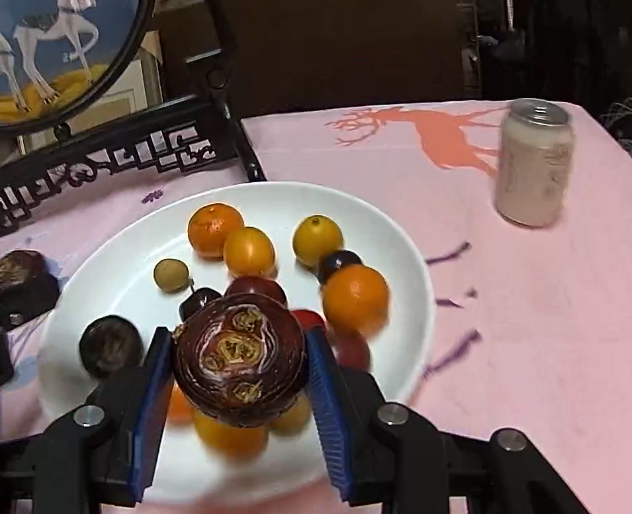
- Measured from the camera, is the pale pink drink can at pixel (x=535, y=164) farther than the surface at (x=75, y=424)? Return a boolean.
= True
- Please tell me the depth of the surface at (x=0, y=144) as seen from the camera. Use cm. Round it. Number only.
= 112
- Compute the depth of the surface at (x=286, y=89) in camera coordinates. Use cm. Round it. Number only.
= 105
